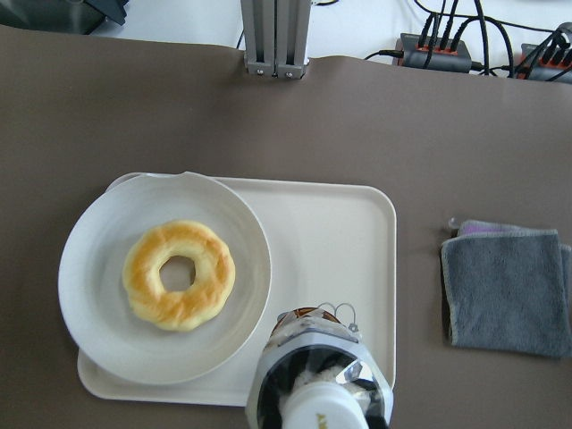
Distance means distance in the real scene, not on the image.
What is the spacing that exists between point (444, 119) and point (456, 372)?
272mm

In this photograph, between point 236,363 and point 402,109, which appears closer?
point 236,363

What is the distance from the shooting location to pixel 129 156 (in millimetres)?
450

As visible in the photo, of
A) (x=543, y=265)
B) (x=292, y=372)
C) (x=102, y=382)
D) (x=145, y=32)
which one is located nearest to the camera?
(x=292, y=372)

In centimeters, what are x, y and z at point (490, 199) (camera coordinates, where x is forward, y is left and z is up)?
(45.1, -22.2, 1.5)

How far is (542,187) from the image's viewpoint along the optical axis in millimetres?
455

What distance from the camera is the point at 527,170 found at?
45.8 cm

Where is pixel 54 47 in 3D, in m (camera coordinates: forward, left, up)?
(0.473, 0.268, 0.190)

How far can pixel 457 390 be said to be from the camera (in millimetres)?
412

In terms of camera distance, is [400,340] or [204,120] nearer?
[400,340]

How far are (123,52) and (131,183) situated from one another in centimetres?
17.2

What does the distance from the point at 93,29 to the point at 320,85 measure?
14.16 inches

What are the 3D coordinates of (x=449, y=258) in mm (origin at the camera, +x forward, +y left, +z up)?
(431, -169, -47)

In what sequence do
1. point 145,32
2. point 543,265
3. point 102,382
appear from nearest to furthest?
point 102,382, point 543,265, point 145,32

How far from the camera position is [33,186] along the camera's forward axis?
17.37 inches

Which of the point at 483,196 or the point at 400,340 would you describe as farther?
the point at 483,196

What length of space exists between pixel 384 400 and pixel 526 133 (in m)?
0.400

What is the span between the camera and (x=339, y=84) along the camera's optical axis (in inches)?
18.59

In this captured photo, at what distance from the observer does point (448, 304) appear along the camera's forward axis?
42.8cm

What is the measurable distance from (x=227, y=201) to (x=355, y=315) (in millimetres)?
174

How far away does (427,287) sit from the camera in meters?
0.431

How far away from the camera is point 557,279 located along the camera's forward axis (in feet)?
1.410

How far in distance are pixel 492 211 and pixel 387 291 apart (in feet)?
0.480
